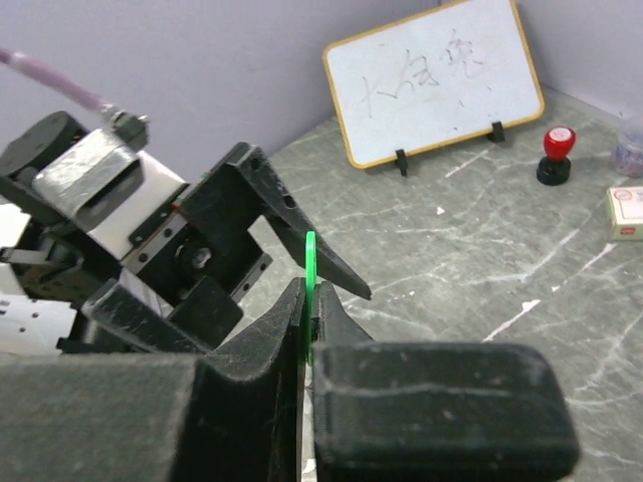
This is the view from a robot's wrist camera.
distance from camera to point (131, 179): 20 cm.
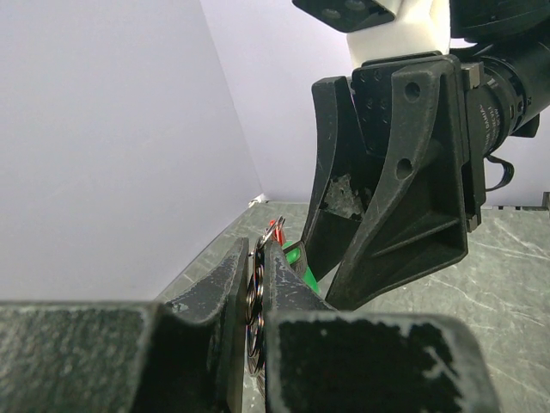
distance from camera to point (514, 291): 51 cm.
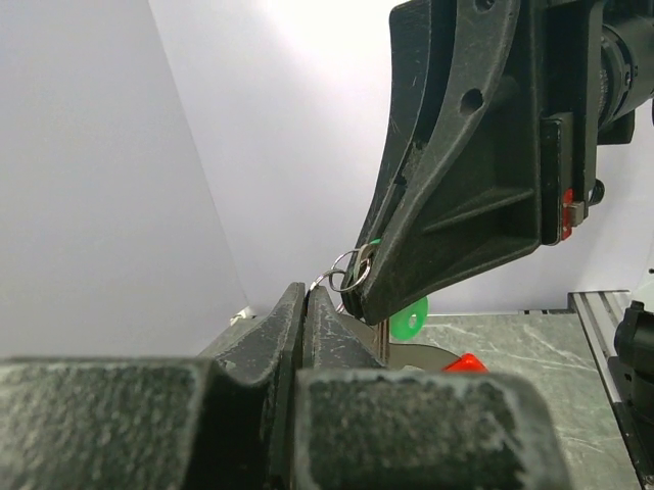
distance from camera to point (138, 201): 74 cm.
